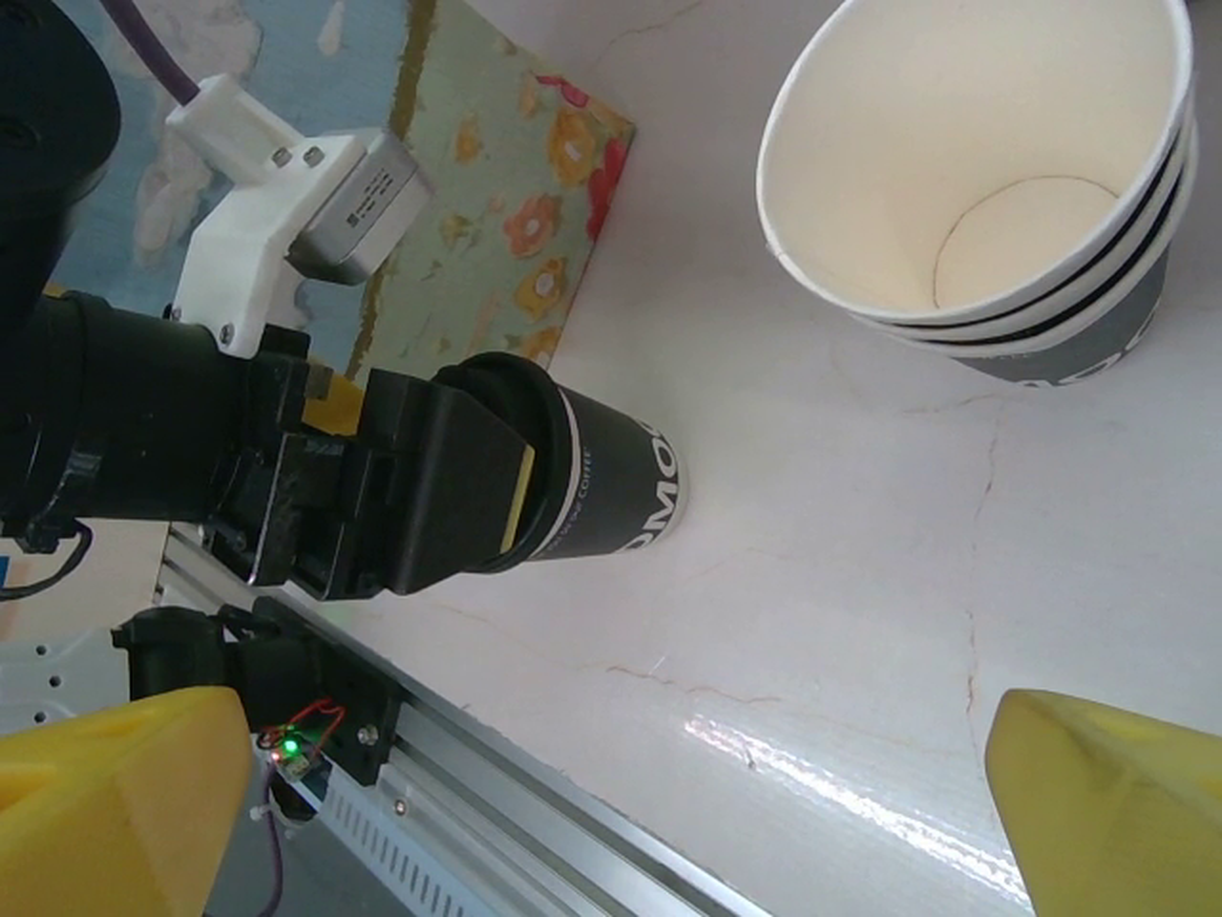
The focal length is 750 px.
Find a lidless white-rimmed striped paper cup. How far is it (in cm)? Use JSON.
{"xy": [984, 182], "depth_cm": 24.4}
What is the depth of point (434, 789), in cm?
45.6
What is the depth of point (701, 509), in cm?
36.1
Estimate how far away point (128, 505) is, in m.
0.191
